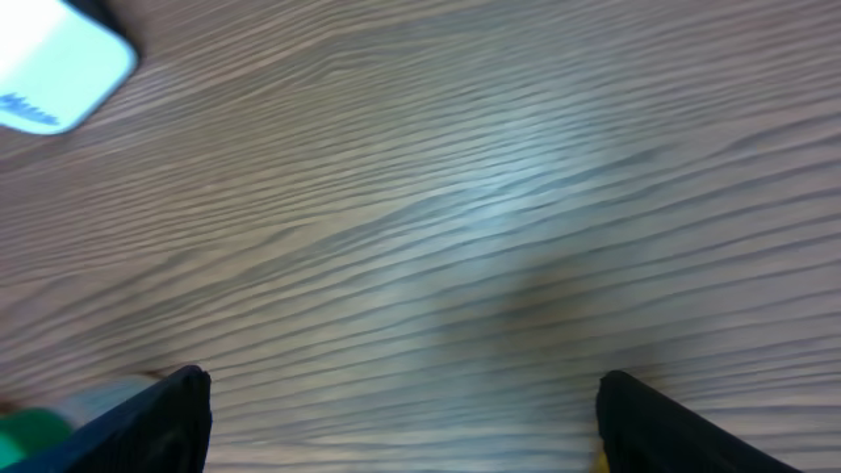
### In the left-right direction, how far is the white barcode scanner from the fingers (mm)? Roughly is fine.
left 200 millimetres

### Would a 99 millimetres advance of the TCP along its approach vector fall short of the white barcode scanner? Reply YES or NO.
YES

